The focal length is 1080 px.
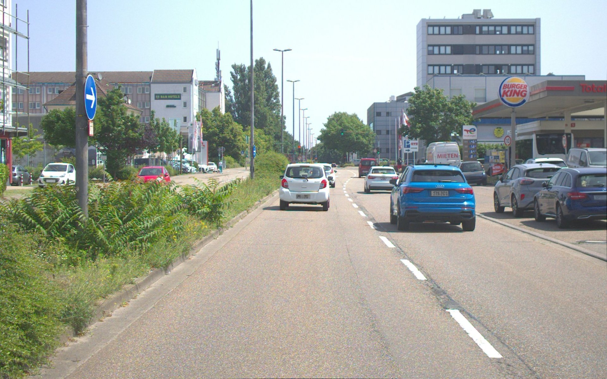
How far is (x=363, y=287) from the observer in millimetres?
13973

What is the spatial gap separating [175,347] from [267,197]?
29.9m

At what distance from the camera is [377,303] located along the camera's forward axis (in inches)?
492

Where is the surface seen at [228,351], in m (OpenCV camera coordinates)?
(-0.61, 1.38, 9.05)

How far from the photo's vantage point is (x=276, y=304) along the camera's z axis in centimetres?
1220

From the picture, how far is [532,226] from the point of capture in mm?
27938

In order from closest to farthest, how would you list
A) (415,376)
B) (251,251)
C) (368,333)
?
(415,376), (368,333), (251,251)

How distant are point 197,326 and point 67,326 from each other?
6.47 ft

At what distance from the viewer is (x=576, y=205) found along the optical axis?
84.2 feet

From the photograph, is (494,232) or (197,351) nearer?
(197,351)

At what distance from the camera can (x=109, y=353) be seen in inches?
352

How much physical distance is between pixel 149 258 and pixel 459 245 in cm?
896

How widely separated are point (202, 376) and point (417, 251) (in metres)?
12.2

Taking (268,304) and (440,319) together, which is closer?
(440,319)

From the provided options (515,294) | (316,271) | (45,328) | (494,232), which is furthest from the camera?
(494,232)

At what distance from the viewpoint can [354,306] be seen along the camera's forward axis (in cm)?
1214

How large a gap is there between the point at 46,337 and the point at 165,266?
23.3 feet

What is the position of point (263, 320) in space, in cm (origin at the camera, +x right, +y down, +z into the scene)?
(-38, 136, 1099)

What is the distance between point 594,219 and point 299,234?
281 inches

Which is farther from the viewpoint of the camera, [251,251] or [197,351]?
[251,251]

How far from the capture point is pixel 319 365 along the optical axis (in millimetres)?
8553

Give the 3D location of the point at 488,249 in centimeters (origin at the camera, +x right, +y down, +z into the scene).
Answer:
(356, 120, 2062)

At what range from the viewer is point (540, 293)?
44.5 feet
